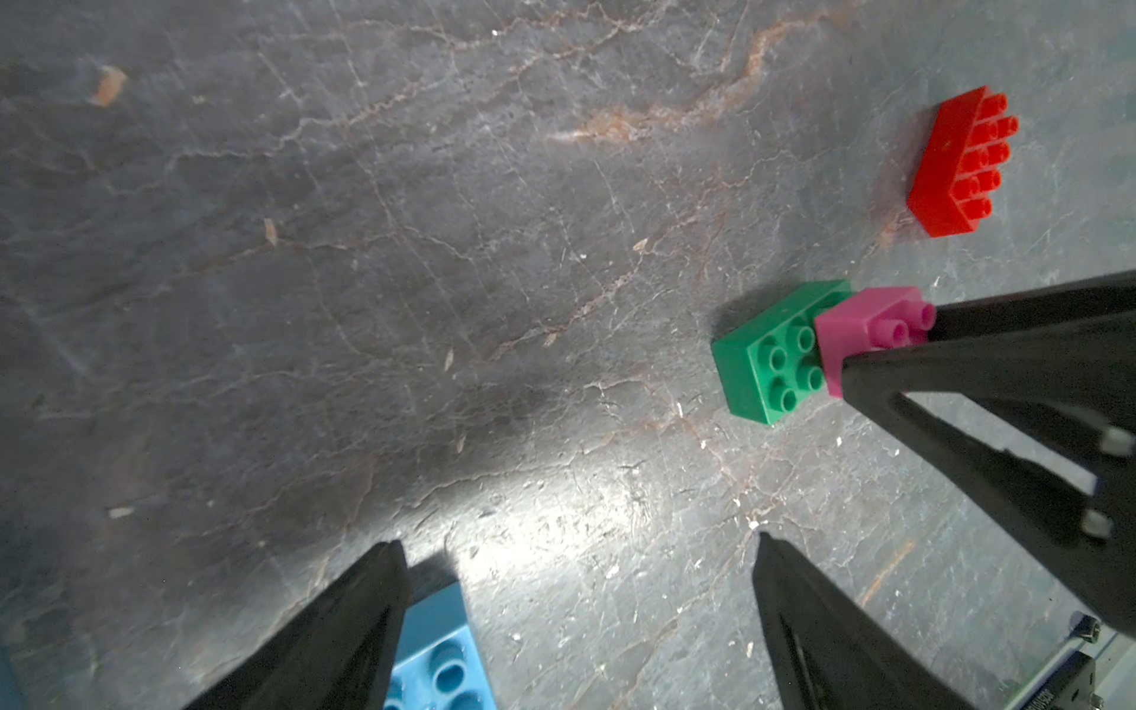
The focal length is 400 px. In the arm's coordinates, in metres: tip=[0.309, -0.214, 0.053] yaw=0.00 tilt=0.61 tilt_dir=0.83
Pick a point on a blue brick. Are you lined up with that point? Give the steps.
Blue brick: pixel (439, 652)
Where the gripper would land if it went straight down: (522, 506)
Error right in the picture ≈ -0.029 m
Error up in the picture ≈ -0.025 m
Picture right, in the arm's axes = (cos(yaw), sin(yaw)) = (cos(0.00), sin(0.00)) = (1.000, 0.000)
Picture up, in the arm's axes = (-sin(yaw), cos(yaw)) = (0.000, 1.000)
Move = error right × picture right + error up × picture up = -0.029 × (1.000, 0.000) + (-0.025) × (0.000, 1.000) = (-0.029, -0.025) m
Target = tip + move = (0.309, -0.214) + (-0.029, -0.025) = (0.280, -0.239) m
Distance to move = √((-0.029)² + (-0.025)²) = 0.038 m
Lined up (within 0.02 m)? 0.038 ≥ 0.02, so no
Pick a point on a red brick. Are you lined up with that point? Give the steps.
Red brick: pixel (957, 167)
Where the gripper would land if it went straight down: (522, 506)
Error right in the picture ≈ 0.217 m
Error up in the picture ≈ 0.131 m
Picture right, in the arm's axes = (cos(yaw), sin(yaw)) = (cos(0.00), sin(0.00)) = (1.000, 0.000)
Picture up, in the arm's axes = (-sin(yaw), cos(yaw)) = (0.000, 1.000)
Move = error right × picture right + error up × picture up = 0.217 × (1.000, 0.000) + 0.131 × (0.000, 1.000) = (0.217, 0.131) m
Target = tip + move = (0.309, -0.214) + (0.217, 0.131) = (0.526, -0.083) m
Distance to move = √(0.217² + 0.131²) = 0.253 m
Lined up (within 0.02 m)? 0.253 ≥ 0.02, so no
